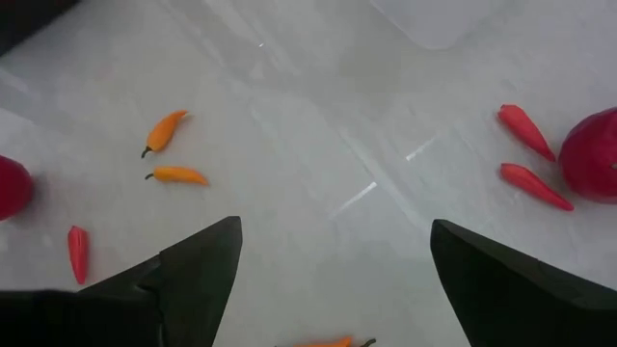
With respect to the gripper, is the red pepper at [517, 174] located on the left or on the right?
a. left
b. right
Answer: b
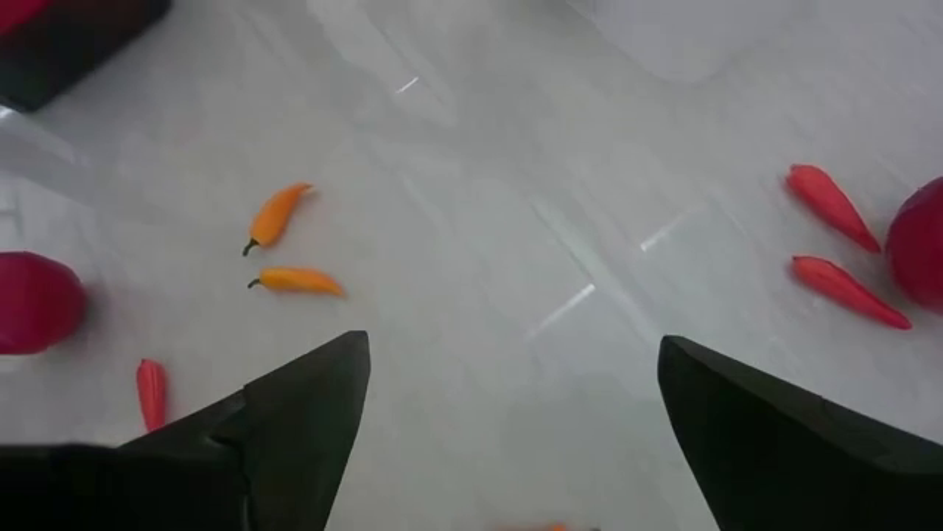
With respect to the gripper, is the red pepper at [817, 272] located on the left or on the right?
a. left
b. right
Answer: b
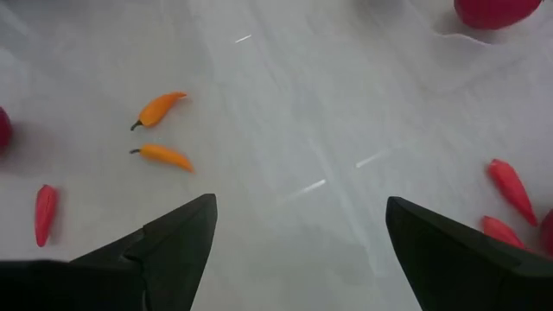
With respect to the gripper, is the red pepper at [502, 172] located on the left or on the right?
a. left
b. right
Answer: b
